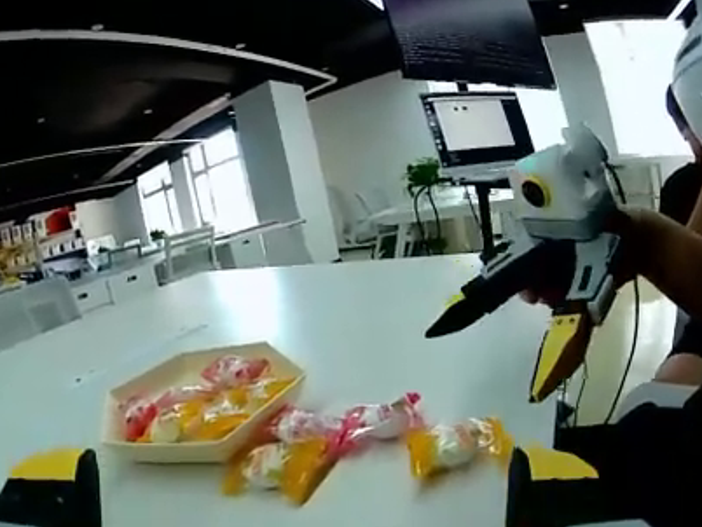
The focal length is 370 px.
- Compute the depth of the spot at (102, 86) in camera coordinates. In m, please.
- 2.87 m or so.
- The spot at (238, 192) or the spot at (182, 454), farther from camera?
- the spot at (238, 192)
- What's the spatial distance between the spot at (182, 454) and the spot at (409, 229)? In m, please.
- It's about 2.32 m.
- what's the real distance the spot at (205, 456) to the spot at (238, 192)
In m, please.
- It comes to 5.33 m.
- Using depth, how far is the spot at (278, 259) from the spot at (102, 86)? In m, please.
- Best guess: 2.74 m.
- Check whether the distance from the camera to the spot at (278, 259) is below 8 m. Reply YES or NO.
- YES
